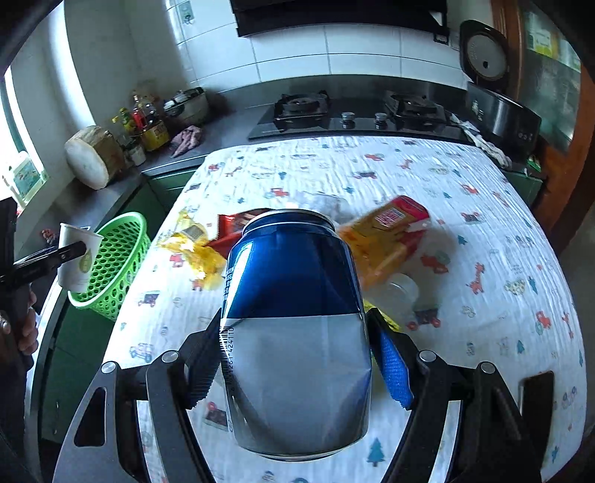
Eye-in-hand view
Which is the far one, pixel 109,295 or pixel 257,390?
Pixel 109,295, I'd say.
Which is the far one, pixel 128,245 or pixel 326,393?
Pixel 128,245, I'd say.
Which is the far one, pixel 440,91 or pixel 321,139?
Pixel 440,91, I'd say.
I'd like the distance from the camera to pixel 350,126. In millimetres, please.
The depth is 614 mm.
Can you estimate how far pixel 128,245 is from pixel 326,393 (millimetres)?
It's about 637 mm.
how far away is pixel 440,91 from pixel 109,295
In millimetres, please.
The distance is about 1369 mm.
